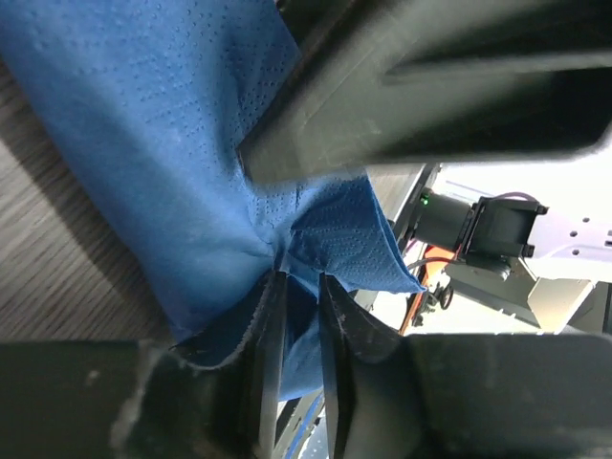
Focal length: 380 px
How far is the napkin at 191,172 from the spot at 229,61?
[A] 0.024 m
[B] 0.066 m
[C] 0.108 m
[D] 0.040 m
A
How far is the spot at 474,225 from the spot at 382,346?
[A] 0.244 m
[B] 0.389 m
B
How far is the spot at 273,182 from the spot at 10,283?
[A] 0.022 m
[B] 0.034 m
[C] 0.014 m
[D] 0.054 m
D
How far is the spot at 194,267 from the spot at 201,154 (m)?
0.031 m
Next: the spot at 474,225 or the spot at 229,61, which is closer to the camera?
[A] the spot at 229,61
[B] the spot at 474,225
A
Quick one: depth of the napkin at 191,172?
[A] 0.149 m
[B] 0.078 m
B
